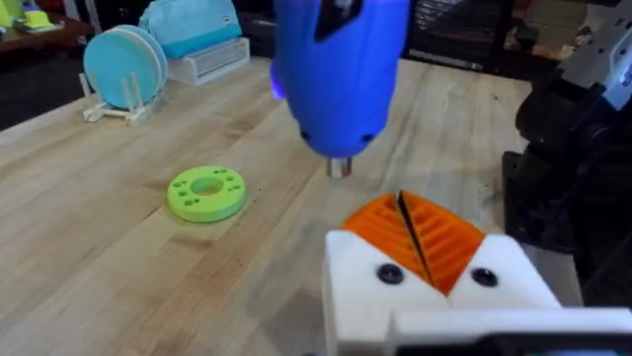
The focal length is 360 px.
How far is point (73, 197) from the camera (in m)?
0.427
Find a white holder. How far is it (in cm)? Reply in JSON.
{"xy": [139, 112], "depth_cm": 57.4}
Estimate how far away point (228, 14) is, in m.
0.778
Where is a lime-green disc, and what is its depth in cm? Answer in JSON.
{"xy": [207, 189], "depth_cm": 44.3}
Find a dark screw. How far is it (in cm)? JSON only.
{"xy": [389, 271], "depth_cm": 11.9}
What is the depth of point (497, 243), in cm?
13.2
